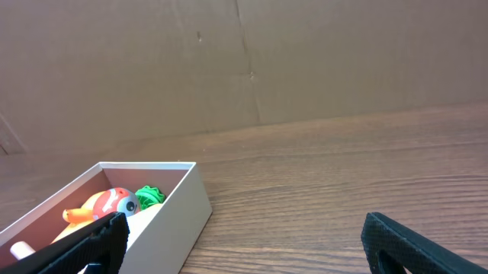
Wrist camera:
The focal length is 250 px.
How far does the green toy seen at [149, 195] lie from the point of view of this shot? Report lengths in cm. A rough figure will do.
37 centimetres
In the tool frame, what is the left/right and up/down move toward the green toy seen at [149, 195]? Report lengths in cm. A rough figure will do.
left: 14 centimetres, then down: 16 centimetres
